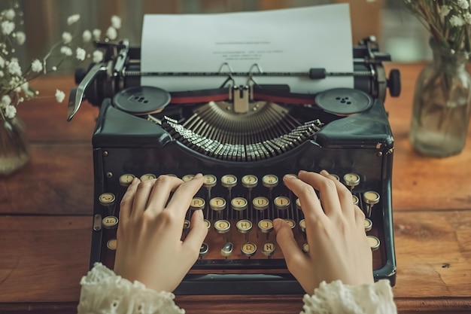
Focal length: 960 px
[request] What's the distance to the vintage typewriter at <242, 160> from the camera position? Use millimeters. No need to be exact. Number only.
[reply] 936
[request] What's the distance to the metal lever from the camera position? Use millimeters. No need to be exact. Number only.
[reply] 943
[request] What's the distance to the typewriter keyboard from the camera position? Use millimeters. No need to be exact. Number only.
[reply] 919
[request] What's the distance to the surface at <296, 185> from the camera position? Use millimeters. No need to be exact. Number only.
[reply] 879
